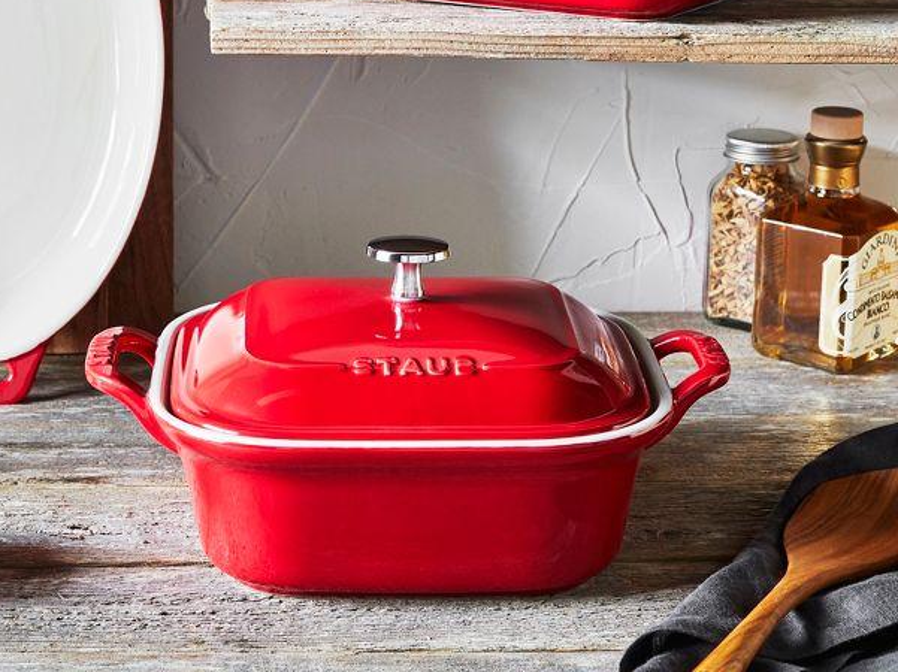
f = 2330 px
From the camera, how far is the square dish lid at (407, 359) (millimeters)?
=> 1024
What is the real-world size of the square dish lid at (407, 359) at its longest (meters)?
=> 0.208
